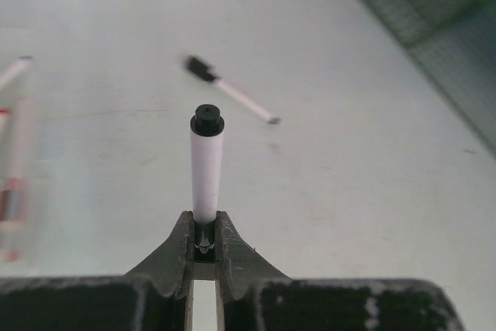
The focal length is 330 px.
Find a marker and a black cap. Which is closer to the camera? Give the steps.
Marker: pixel (198, 67), depth ≈ 31.5 cm
Black cap: pixel (207, 122), depth ≈ 8.8 cm
Comparison: 8.8 < 31.5
Answer: black cap
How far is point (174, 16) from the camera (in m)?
0.339
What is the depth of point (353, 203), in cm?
31.8
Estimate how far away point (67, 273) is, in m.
0.251
